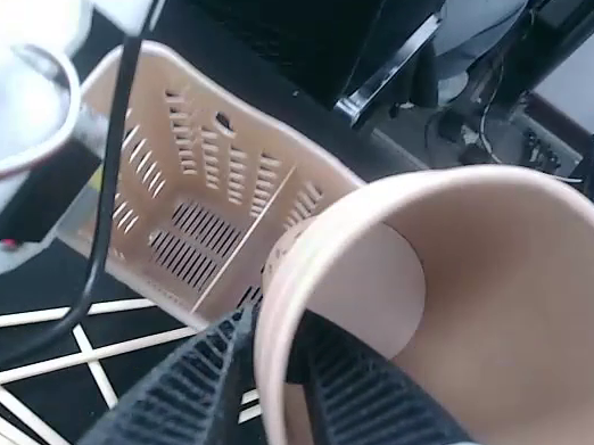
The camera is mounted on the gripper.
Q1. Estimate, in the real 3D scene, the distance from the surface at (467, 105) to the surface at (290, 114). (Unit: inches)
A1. 53.7

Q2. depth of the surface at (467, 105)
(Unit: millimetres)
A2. 1631

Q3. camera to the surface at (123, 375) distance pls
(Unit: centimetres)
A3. 29.0

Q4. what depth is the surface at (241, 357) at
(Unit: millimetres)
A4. 115

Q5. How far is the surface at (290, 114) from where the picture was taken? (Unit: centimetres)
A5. 41.2

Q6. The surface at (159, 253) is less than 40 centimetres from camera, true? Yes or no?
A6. yes

